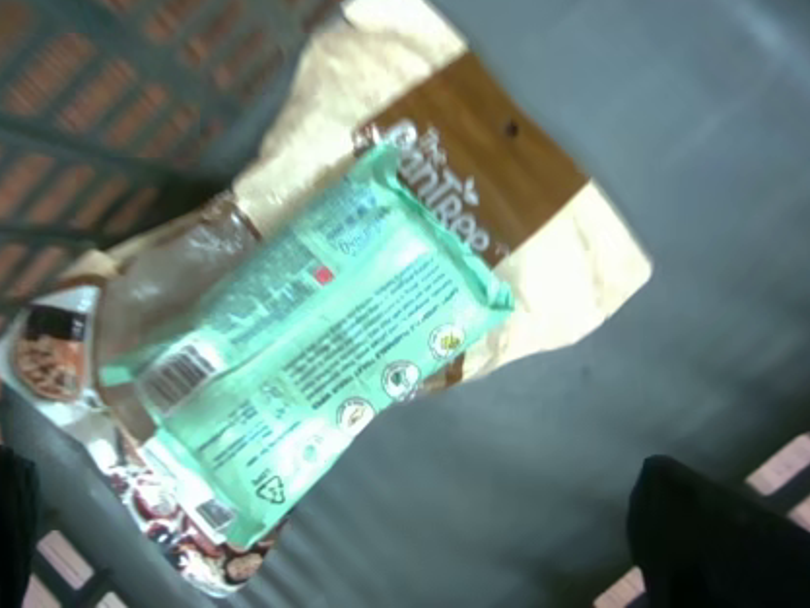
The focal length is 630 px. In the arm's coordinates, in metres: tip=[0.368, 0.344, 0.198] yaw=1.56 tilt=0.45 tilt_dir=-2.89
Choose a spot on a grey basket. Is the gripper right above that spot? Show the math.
Grey basket: at (754, 162)
Where the gripper would land: (367, 356)
Error right in the image ~ 0.143 m
Error up in the image ~ 0.069 m
Image right, in the arm's axes = (cos(yaw), sin(yaw)) = (cos(1.56), sin(1.56)) = (0.011, 1.000)
Image up, in the arm's axes = (-sin(yaw), cos(yaw)) = (-1.000, 0.011)
Move = error right * image right + error up * image up = 0.143 * (0.011, 1.000) + 0.069 * (-1.000, 0.011) = (-0.067, 0.144) m
Goal = tip + move = (0.368, 0.344) + (-0.067, 0.144) = (0.301, 0.488) m
Distance to move = sqrt((-0.067)**2 + 0.144**2) = 0.159 m
Lined up (within 0.02 m)? 0.159 >= 0.02, so no
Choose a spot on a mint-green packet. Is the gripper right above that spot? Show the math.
Mint-green packet: at (307, 346)
Where the gripper would land: (367, 356)
Error right in the image ~ -0.020 m
Error up in the image ~ 0.003 m
Image right, in the arm's axes = (cos(yaw), sin(yaw)) = (cos(1.56), sin(1.56)) = (0.011, 1.000)
Image up, in the arm's axes = (-sin(yaw), cos(yaw)) = (-1.000, 0.011)
Move = error right * image right + error up * image up = -0.020 * (0.011, 1.000) + 0.003 * (-1.000, 0.011) = (-0.003, -0.020) m
Goal = tip + move = (0.368, 0.344) + (-0.003, -0.020) = (0.365, 0.324) m
Distance to move = sqrt((-0.003)**2 + (-0.020)**2) = 0.02022 m
Lined up (within 0.02 m)? 0.02022 >= 0.02, so no
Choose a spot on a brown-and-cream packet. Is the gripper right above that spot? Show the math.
Brown-and-cream packet: at (519, 181)
Where the gripper would land: (367, 356)
Error right in the image ~ 0.052 m
Error up in the image ~ 0.060 m
Image right, in the arm's axes = (cos(yaw), sin(yaw)) = (cos(1.56), sin(1.56)) = (0.011, 1.000)
Image up, in the arm's axes = (-sin(yaw), cos(yaw)) = (-1.000, 0.011)
Move = error right * image right + error up * image up = 0.052 * (0.011, 1.000) + 0.060 * (-1.000, 0.011) = (-0.059, 0.053) m
Goal = tip + move = (0.368, 0.344) + (-0.059, 0.053) = (0.309, 0.397) m
Distance to move = sqrt((-0.059)**2 + 0.053**2) = 0.079 m
Lined up (within 0.02 m)? 0.079 >= 0.02, so no
